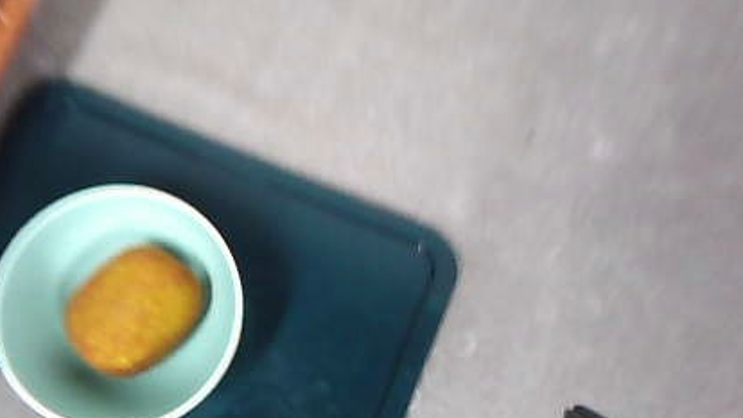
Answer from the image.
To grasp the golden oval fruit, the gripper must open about 6.8 centimetres.
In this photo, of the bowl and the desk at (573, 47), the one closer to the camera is the bowl.
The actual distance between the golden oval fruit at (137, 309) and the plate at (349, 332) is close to 11.7 centimetres.
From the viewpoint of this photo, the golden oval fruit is 39.9 centimetres away.
